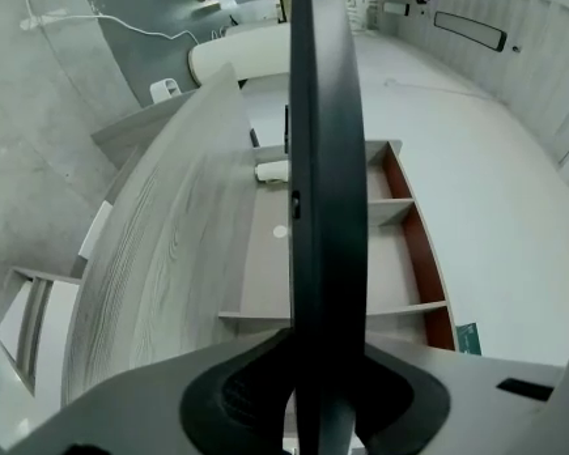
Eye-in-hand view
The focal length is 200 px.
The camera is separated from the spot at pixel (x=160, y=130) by 0.674m.
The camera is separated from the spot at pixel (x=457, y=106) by 1.099m.
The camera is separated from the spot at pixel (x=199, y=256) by 0.411m.
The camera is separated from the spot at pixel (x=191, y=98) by 0.405m.
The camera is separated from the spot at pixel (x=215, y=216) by 0.490m.
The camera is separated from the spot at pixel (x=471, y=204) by 0.640m.
